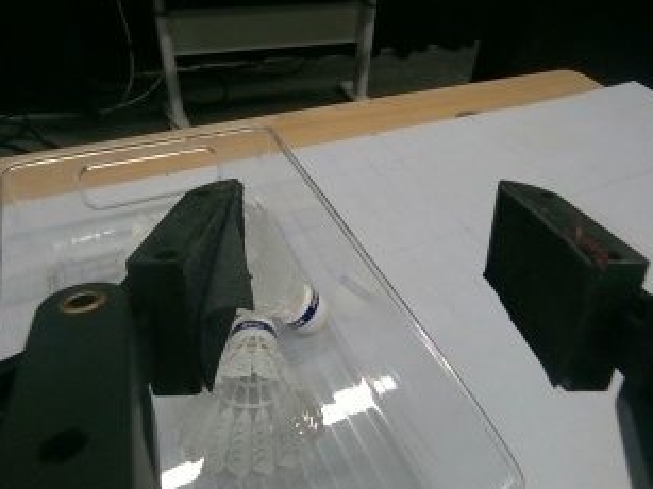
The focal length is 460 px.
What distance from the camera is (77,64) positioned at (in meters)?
1.49

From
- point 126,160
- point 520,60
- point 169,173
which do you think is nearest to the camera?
point 126,160

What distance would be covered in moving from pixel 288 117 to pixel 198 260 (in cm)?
44.3

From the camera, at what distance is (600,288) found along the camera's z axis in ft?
0.24

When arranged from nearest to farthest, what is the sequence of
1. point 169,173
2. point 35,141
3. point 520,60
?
point 169,173 → point 520,60 → point 35,141

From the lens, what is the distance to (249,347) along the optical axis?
0.727ft

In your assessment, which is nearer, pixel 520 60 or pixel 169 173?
pixel 169 173

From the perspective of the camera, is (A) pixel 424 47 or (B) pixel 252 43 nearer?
(B) pixel 252 43

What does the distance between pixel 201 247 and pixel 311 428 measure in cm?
17.0

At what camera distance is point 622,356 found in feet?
0.25

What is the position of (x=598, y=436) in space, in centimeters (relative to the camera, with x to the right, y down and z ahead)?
(14.8, 10.5, 24.3)

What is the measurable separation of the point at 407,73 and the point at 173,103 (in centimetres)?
116.2

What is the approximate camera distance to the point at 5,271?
0.676 feet

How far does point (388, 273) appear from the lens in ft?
1.06

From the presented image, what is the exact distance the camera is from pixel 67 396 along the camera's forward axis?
0.06 meters

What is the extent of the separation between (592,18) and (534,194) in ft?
3.57

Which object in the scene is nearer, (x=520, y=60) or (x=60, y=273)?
(x=60, y=273)

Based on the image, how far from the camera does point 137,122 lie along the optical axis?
5.455 ft

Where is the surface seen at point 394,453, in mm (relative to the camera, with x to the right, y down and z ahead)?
(34, 106, 231)

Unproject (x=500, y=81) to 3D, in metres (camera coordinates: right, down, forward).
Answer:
(0.235, -0.219, 0.611)

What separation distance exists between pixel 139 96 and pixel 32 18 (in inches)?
16.07

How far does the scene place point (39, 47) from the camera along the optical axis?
144.8cm

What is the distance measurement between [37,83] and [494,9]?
146.3cm
